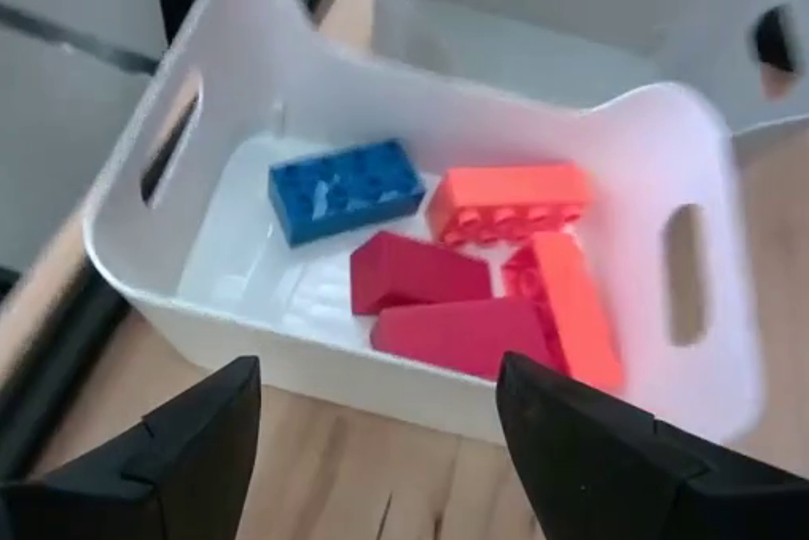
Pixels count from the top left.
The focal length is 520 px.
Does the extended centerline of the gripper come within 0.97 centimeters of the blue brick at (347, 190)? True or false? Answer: False.
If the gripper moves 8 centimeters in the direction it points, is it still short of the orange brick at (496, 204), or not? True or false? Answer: True.
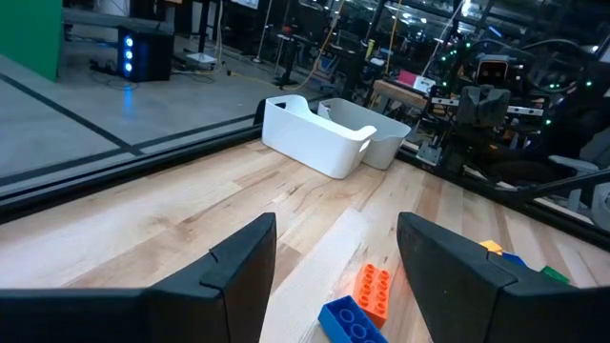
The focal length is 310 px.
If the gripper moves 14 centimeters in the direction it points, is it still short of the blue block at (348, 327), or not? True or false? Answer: False.
